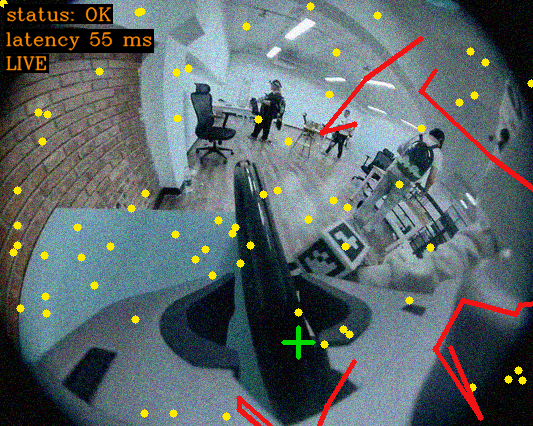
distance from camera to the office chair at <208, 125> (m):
1.43
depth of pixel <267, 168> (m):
2.14
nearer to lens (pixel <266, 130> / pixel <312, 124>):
pixel <312, 124>
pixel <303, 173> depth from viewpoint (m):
2.37
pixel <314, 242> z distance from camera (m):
0.16
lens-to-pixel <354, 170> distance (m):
3.73
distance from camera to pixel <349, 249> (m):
0.14
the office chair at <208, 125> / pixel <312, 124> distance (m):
2.44
